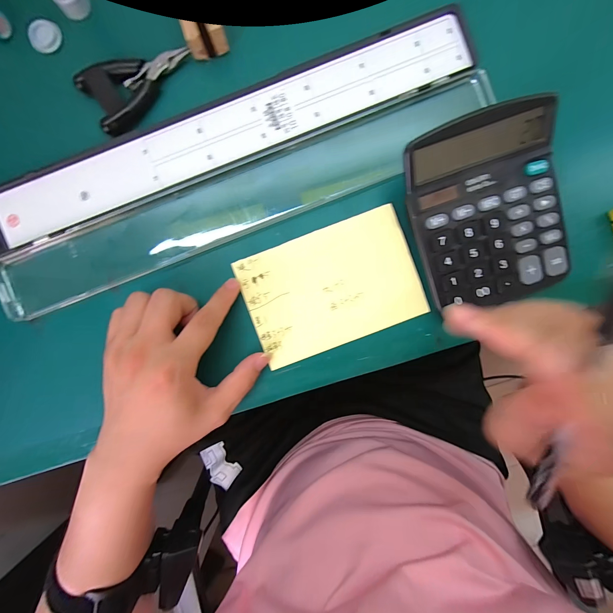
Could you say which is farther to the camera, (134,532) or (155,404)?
(134,532)

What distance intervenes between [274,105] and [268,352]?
0.21 metres

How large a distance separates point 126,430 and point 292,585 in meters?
0.19

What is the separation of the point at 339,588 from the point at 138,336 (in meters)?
0.25

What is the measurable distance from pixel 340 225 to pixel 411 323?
10.7cm

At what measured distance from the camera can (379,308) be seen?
0.25 meters

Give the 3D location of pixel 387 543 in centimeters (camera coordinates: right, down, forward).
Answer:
(6.7, 19.8, 23.7)

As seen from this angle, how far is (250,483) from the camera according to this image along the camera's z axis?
0.40 m

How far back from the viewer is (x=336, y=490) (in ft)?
0.92

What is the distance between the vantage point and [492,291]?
236mm

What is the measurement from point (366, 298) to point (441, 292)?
61 millimetres

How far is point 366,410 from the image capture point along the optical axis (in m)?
0.41

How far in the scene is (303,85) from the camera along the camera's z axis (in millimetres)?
243

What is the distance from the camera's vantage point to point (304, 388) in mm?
253

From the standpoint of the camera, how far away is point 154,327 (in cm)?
21.3

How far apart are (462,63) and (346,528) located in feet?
1.37

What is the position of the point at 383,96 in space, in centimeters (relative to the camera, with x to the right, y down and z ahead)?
(6.6, -18.0, 24.4)

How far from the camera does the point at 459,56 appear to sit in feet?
0.80

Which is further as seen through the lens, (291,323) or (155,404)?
(291,323)

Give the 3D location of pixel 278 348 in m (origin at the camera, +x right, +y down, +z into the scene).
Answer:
(-0.025, 0.037, 0.254)
